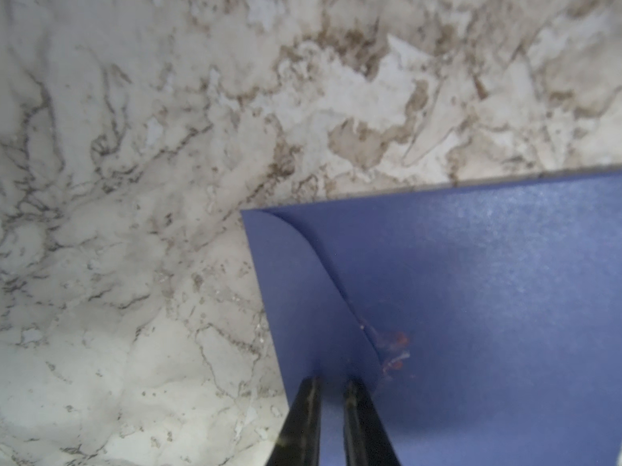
What movement along the gripper's own three axes takes its tips to the blue envelope at [482, 297]?
4.1 cm to the right, 4.2 cm up and 0.5 cm back, gripper frame.
